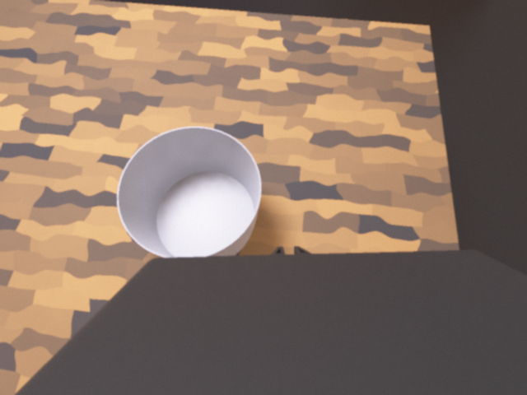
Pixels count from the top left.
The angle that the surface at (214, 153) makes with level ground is 85°.
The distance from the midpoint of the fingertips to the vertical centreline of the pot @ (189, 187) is 5.0 inches.
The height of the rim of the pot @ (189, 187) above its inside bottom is 3.9 inches.
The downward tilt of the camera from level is 70°.
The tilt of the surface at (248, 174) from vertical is 5°.
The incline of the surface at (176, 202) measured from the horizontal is 0°.
